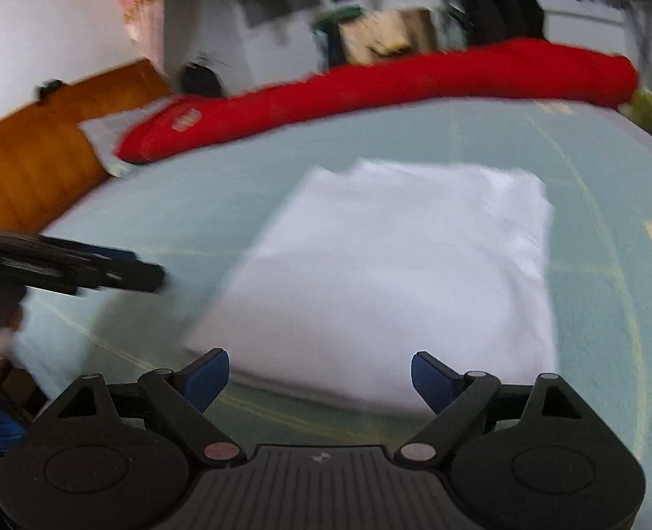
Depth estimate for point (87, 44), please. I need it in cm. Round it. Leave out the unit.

112

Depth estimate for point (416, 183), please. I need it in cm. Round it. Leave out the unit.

34

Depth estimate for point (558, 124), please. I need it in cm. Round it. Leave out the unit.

48

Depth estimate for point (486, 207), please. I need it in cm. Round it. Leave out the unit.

27

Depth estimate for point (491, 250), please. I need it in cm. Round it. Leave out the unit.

22

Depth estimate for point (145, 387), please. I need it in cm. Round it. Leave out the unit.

8

